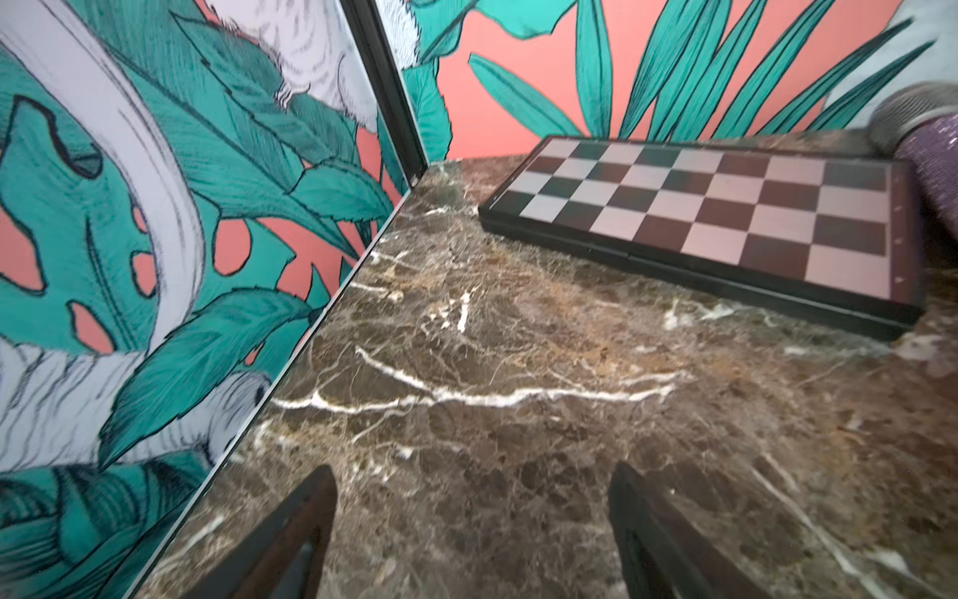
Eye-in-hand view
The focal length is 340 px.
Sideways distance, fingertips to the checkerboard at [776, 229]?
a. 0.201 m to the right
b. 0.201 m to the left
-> a. 0.201 m to the right
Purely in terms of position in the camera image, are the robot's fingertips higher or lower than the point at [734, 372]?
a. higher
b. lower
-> b. lower
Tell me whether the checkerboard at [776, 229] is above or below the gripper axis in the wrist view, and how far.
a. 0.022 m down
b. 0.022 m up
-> b. 0.022 m up
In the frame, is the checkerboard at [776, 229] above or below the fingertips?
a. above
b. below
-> a. above
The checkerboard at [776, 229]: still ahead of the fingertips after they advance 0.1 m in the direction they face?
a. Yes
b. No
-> a. Yes
